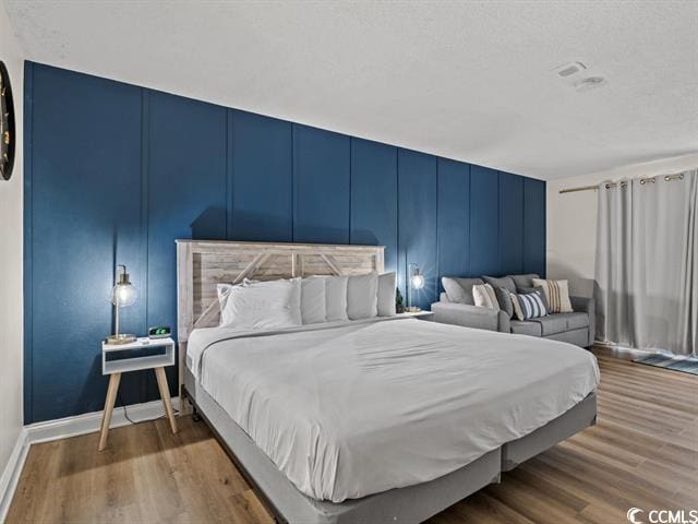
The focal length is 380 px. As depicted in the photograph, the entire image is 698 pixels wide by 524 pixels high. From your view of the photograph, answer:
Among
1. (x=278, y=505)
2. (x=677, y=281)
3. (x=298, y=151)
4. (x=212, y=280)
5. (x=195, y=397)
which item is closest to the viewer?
(x=278, y=505)

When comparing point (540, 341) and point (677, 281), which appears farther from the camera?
point (677, 281)

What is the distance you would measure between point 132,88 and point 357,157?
2.23 m

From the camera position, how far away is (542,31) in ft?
7.27

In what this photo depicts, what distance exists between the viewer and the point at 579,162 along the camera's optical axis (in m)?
5.10

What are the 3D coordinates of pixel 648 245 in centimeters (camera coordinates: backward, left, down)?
(-506, -399, -23)

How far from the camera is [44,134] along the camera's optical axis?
269 cm

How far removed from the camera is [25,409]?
2588 millimetres

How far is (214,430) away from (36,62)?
9.19 ft

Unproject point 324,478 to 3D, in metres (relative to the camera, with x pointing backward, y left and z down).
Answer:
(-1.30, 0.08, 0.74)

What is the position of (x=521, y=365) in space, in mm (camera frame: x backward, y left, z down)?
(-2105, -958, 571)

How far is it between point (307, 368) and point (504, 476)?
1.34 meters

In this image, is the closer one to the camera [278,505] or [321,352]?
[278,505]

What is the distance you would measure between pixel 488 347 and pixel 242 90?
268cm

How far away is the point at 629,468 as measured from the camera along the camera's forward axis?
226 cm

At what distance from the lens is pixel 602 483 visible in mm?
2119

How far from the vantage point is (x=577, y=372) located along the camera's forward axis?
2.25 m

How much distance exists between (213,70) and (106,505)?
2.76 meters

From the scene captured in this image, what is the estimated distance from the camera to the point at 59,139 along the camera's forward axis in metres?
2.75

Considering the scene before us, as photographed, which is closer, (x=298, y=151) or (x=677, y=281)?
(x=298, y=151)

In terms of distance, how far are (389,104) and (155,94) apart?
1948 millimetres

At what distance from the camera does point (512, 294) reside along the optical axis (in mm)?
4762

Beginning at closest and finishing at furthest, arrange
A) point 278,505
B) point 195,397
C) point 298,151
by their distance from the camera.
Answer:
point 278,505, point 195,397, point 298,151
